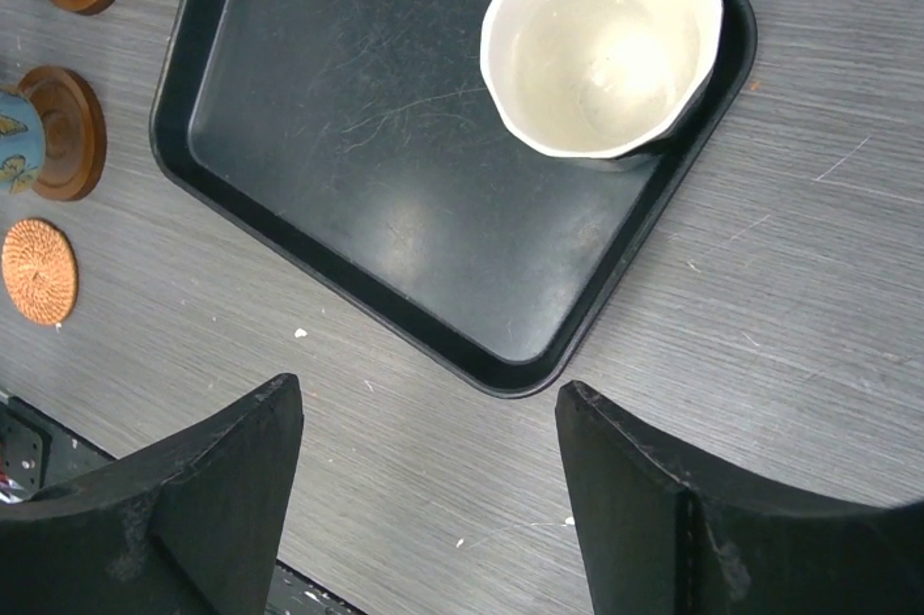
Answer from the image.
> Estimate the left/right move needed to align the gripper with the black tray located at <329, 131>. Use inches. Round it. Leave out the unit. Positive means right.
-3
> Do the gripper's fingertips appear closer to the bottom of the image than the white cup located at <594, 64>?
Yes
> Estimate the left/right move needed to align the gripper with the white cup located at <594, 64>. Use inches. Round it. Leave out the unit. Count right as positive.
3
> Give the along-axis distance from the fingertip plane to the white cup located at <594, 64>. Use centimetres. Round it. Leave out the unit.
21
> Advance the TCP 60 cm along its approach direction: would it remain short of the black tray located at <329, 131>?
No
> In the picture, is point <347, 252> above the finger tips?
Yes
